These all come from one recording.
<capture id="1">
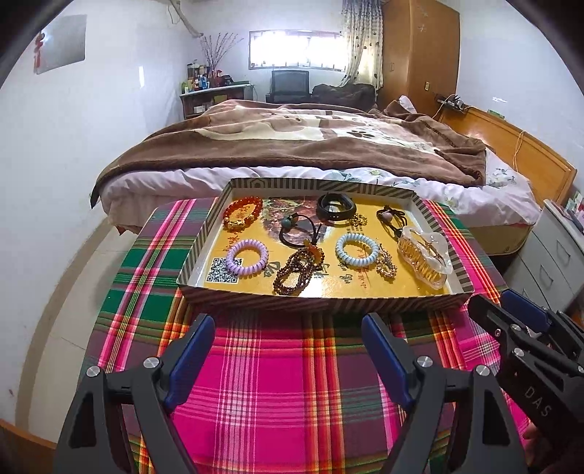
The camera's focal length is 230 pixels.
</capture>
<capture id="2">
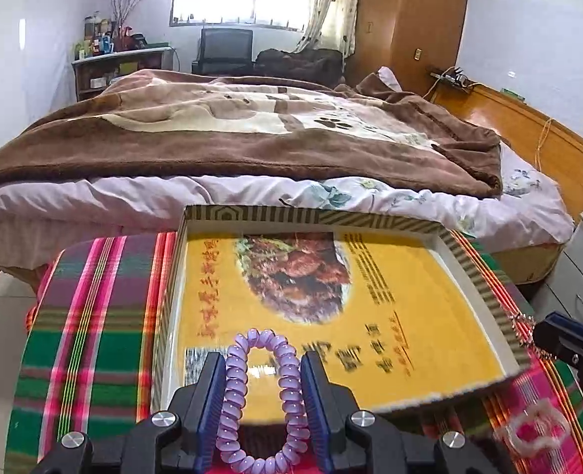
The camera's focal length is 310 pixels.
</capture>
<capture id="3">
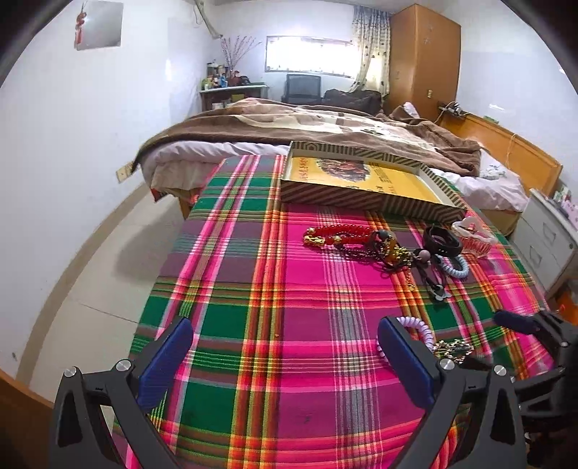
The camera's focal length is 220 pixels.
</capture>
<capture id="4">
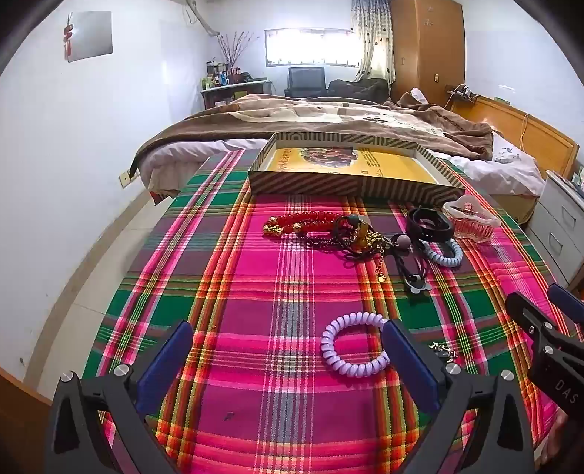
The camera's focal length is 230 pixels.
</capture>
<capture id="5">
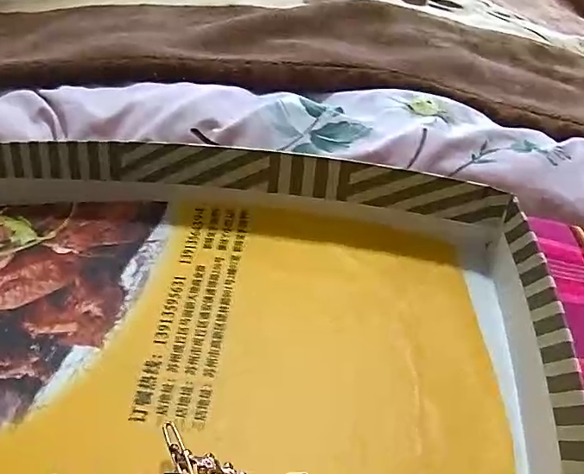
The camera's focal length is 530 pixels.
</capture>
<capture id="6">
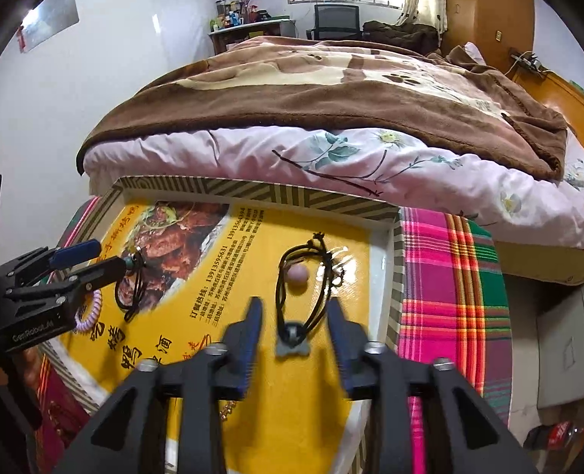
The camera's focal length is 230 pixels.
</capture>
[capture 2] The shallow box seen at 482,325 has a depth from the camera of 28.6 cm.
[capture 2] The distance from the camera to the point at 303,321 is 25.1 cm.
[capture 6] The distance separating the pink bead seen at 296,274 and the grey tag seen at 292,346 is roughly 5.0 cm.
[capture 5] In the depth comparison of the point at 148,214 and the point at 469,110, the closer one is the point at 148,214.
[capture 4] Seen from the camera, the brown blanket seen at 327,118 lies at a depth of 97.6 cm.
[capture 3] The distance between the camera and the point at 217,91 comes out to 193.9 cm.
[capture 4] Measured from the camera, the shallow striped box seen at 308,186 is 30.0 cm away.
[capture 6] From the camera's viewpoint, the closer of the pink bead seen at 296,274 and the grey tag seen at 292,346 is the grey tag.
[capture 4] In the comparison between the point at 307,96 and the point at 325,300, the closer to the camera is the point at 325,300.
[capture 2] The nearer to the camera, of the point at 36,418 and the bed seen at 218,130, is the point at 36,418.
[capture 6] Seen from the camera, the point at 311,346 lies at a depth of 14.2 cm.
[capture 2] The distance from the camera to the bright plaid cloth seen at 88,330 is 20.7 cm.
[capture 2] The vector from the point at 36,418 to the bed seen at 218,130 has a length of 75.6 cm.
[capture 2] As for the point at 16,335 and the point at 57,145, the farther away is the point at 16,335.
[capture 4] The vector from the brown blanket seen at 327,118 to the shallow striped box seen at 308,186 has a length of 85.6 cm.
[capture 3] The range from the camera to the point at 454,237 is 23.9 cm.
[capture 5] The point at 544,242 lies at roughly 25.7 cm from the camera.
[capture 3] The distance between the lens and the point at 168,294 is 19.0 cm.
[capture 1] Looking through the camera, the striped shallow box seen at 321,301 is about 19.5 cm away.
